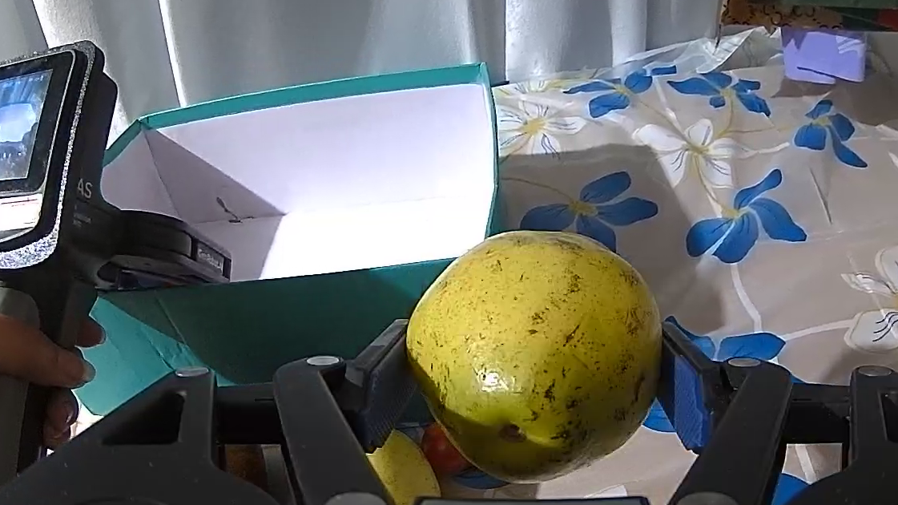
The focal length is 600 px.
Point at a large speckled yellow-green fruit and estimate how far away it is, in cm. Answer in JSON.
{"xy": [533, 353], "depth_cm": 10.1}
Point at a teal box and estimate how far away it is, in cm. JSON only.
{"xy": [300, 317], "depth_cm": 24.6}
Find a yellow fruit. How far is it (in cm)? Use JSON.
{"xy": [400, 470], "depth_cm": 22.3}
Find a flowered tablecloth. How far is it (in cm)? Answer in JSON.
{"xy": [884, 245], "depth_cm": 37.5}
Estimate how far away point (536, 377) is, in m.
0.100
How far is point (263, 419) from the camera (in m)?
0.085
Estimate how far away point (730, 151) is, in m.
0.490
